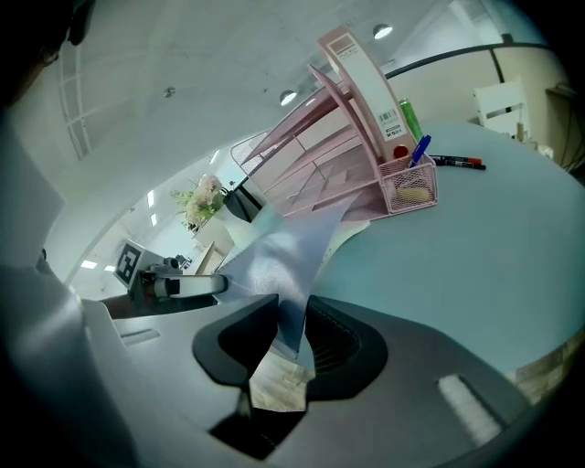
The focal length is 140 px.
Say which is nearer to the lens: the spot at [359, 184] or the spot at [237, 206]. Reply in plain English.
I'd say the spot at [359, 184].
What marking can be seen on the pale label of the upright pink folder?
The label has a printed barcode on it.
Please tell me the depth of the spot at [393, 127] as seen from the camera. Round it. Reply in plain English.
Somewhere near 17 cm.
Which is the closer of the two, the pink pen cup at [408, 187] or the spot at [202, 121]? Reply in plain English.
Should be the pink pen cup at [408, 187].
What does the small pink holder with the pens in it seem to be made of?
Metal mesh
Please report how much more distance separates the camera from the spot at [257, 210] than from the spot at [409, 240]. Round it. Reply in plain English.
The gap is 90 cm.
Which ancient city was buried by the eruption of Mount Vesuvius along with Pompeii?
Herculaneum was also buried by the eruption in 79 AD.
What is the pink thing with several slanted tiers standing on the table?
A desk file organizer
